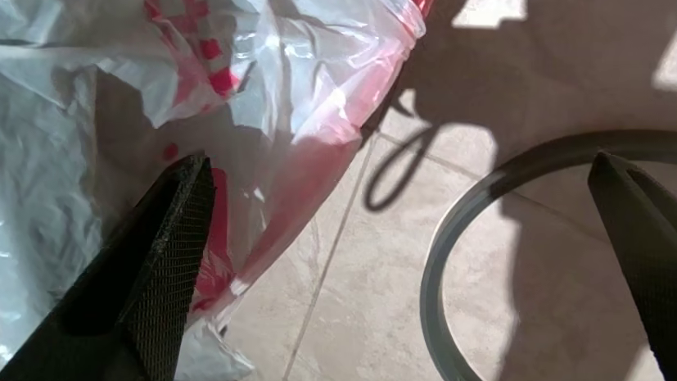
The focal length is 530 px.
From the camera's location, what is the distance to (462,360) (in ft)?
1.311

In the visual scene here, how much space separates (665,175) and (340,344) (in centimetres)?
27.2

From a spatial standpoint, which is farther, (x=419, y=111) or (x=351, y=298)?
(x=351, y=298)

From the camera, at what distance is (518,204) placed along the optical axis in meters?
0.338

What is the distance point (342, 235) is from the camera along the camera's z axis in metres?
0.395

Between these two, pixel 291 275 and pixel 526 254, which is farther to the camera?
pixel 291 275

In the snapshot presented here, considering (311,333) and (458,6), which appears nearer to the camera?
(458,6)

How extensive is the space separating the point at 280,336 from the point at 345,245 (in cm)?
11.9

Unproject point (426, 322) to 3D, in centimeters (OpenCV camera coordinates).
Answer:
(6.6, 9.8, 39.1)

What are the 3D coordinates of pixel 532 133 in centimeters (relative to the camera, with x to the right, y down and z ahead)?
(11.9, -3.5, 31.7)

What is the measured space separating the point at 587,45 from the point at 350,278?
232 millimetres

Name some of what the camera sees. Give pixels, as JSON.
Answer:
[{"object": "full bag", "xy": [125, 56]}, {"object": "hoop", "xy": [433, 300]}]

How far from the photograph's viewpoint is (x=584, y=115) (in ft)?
0.990

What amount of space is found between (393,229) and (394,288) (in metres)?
0.051

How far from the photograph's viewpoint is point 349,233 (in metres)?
0.393

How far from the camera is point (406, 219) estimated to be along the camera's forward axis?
372 mm

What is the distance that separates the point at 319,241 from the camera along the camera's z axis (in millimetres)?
406

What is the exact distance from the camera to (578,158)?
0.993 feet
